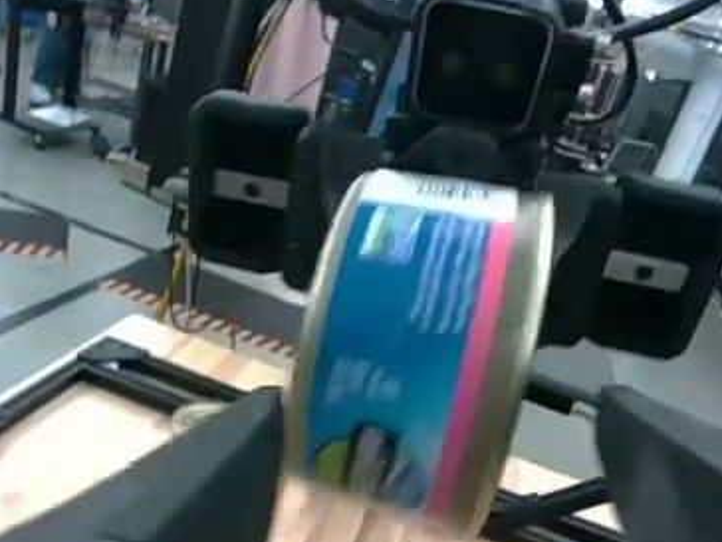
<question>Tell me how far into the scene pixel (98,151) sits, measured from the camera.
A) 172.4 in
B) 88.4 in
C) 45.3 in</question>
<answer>A</answer>
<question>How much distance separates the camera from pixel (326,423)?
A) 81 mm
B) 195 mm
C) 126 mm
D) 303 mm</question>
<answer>C</answer>
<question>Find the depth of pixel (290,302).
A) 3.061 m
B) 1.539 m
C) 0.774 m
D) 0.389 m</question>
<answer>A</answer>
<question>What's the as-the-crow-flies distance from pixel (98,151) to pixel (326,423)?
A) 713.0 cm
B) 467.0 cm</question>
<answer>B</answer>
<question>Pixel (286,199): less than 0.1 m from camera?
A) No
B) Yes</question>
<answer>A</answer>
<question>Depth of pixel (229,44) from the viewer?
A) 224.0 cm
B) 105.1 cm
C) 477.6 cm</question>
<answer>B</answer>
